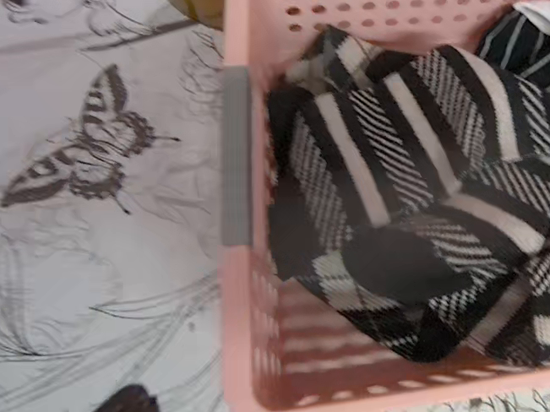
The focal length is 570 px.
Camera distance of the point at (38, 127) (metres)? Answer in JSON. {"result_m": 0.371}
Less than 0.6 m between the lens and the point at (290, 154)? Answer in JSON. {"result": true}
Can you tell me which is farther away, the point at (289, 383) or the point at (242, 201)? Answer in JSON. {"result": "point at (289, 383)"}
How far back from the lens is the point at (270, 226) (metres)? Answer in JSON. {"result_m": 0.290}
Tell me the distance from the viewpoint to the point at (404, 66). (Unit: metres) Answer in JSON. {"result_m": 0.314}
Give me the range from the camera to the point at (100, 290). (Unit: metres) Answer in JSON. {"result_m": 0.341}
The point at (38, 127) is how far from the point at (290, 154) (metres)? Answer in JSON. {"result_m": 0.157}
